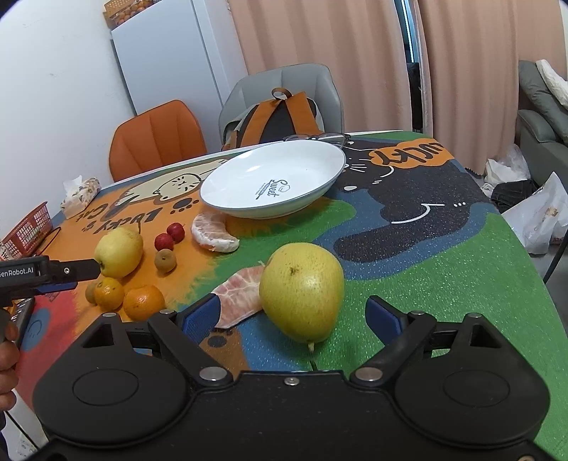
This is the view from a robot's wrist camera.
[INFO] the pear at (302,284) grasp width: 2.4 in
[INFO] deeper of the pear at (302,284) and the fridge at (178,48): the fridge
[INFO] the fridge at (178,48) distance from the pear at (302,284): 50.3 in
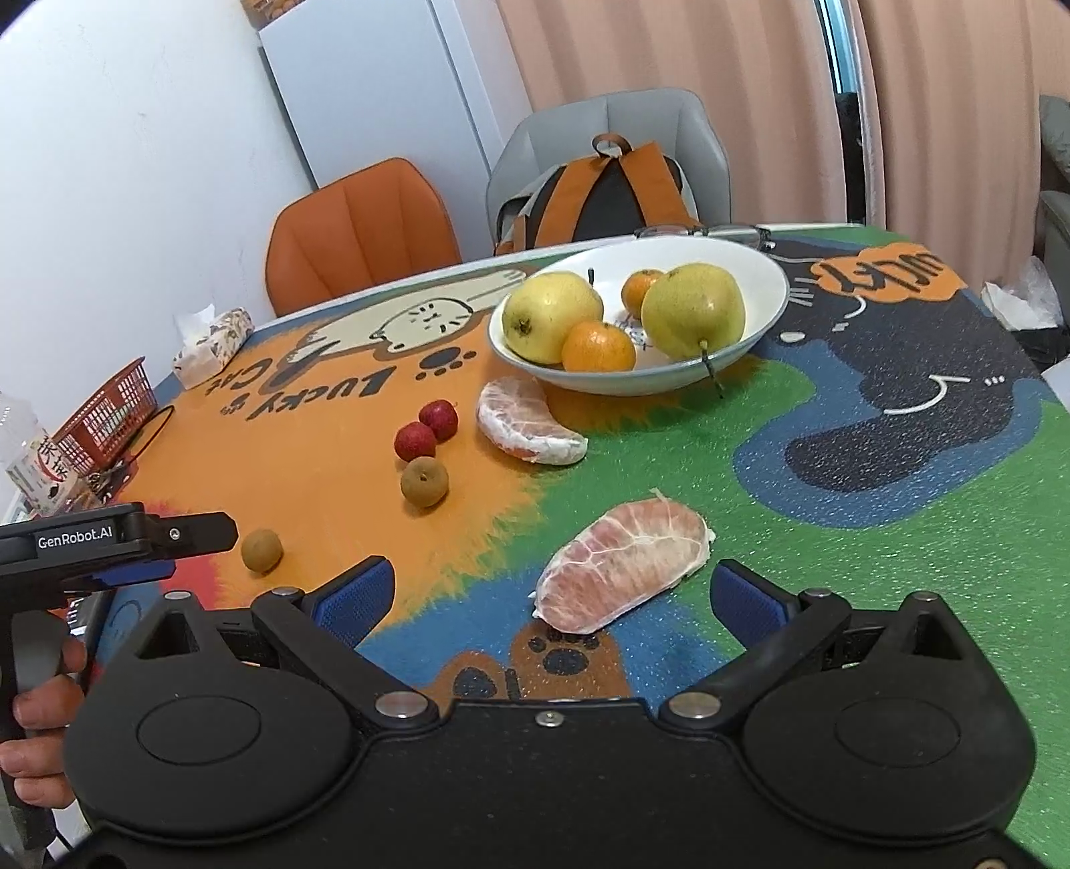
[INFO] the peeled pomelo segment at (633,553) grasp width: 1.5 in
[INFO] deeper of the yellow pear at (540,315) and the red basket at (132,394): the red basket
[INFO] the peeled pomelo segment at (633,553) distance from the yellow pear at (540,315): 6.4 in
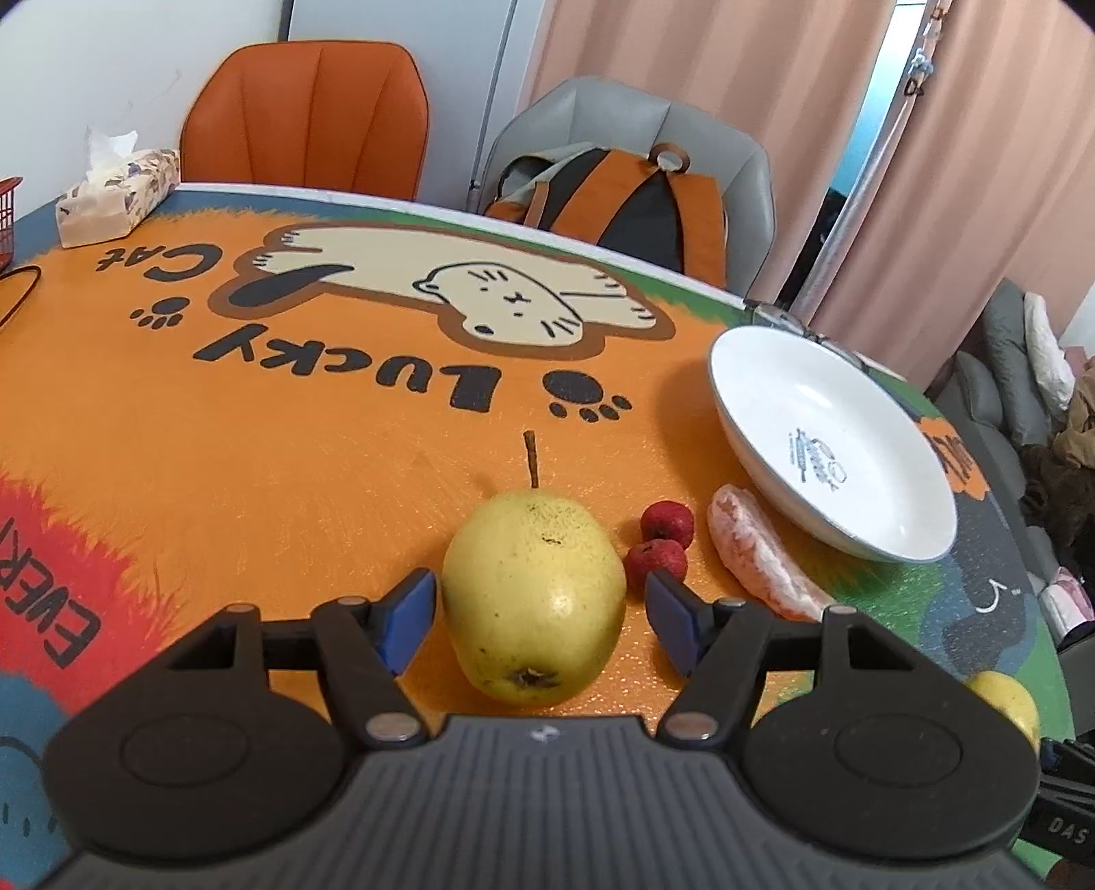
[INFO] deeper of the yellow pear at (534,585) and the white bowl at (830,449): the white bowl
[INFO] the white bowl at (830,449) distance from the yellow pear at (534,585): 11.0 in
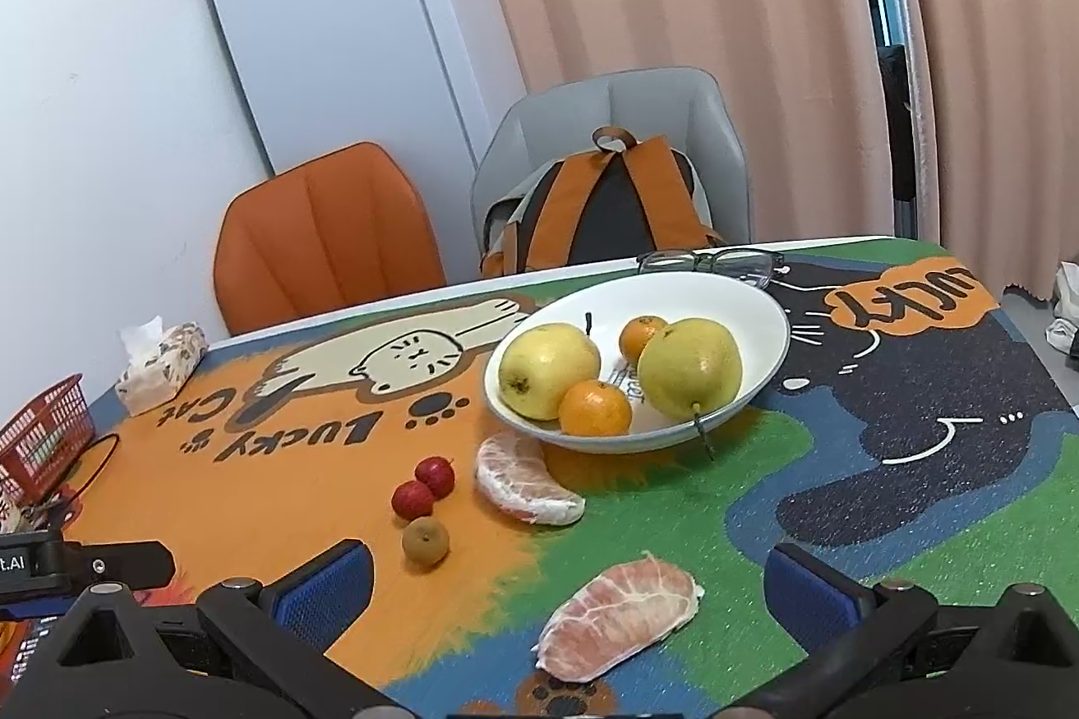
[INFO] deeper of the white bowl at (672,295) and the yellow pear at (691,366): the white bowl
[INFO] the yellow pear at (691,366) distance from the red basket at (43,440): 32.3 in
